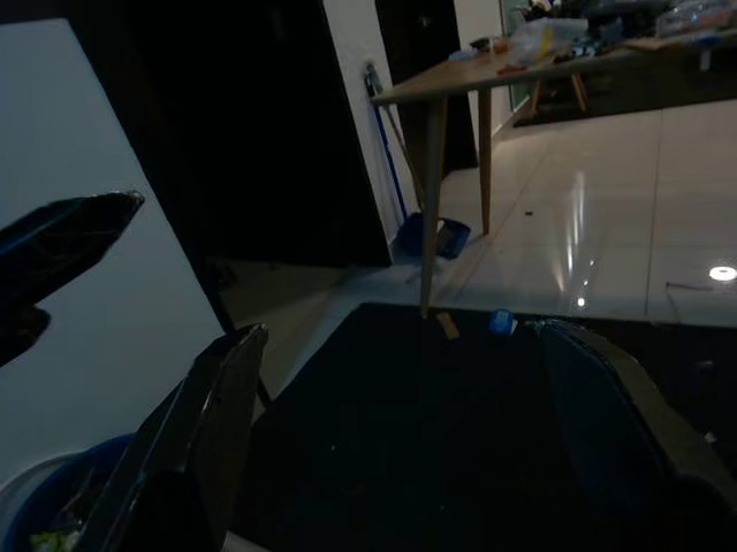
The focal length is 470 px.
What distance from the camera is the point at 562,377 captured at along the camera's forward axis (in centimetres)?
9.6

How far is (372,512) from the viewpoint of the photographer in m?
0.912

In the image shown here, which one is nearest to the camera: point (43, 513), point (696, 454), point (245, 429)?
point (696, 454)

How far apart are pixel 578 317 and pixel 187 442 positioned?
140.0cm

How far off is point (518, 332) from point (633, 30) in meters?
0.774

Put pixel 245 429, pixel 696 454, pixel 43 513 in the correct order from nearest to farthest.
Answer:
pixel 696 454 → pixel 245 429 → pixel 43 513

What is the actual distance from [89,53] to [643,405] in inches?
42.79

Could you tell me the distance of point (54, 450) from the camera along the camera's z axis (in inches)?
34.23

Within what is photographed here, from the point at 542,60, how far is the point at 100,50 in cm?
91.2

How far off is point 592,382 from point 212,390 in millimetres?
67

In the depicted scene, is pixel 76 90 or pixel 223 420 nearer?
pixel 223 420

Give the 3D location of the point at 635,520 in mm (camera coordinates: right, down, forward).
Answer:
(41, 39, 71)

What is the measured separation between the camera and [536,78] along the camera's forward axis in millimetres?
996

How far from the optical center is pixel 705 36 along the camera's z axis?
0.837 m

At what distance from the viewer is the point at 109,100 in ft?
3.051

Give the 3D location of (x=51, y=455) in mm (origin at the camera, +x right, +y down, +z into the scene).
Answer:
(-590, 353, 867)

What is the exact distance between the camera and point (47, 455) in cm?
86.1

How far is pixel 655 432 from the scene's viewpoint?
0.070 m

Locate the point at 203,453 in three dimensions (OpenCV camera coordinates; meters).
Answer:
(-0.025, 0.028, 0.070)

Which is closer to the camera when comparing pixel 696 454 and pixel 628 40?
pixel 696 454

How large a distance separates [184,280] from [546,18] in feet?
3.352

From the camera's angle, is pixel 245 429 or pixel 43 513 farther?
pixel 43 513

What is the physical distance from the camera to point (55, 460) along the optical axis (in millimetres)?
874
